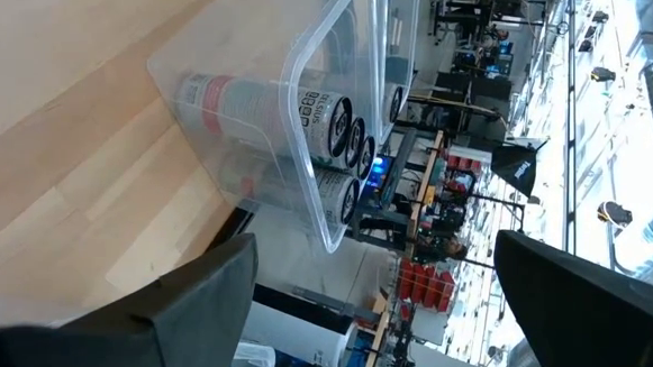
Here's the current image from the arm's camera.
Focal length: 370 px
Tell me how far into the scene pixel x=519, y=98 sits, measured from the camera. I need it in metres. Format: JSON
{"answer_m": 4.9}
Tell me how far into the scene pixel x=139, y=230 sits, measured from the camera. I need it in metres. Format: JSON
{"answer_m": 0.3}
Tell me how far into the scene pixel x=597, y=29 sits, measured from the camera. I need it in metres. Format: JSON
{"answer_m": 4.6}
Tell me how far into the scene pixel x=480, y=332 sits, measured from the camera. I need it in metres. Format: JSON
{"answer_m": 4.1}
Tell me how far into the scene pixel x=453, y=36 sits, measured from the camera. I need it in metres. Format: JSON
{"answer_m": 5.1}
